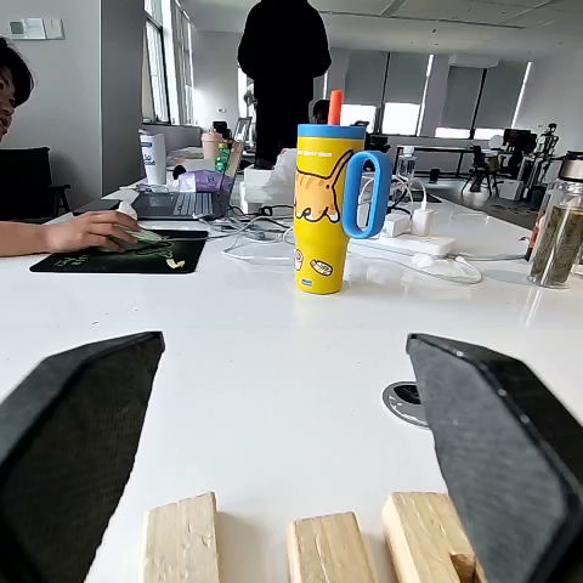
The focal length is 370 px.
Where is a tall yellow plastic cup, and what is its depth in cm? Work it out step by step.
Location: (330, 157)
Opposite edges: (337, 290), (345, 127)
Size in the image = sqrt((345 - 337)^2 + (290 - 127)^2) = 163 px
True size ≈ 20.4 cm
Depth = focal length * true size / size in the image = 370 * 20.4 / 163 = 46.3 cm
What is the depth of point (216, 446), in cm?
25.3
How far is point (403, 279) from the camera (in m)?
0.57
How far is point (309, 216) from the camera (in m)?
0.47
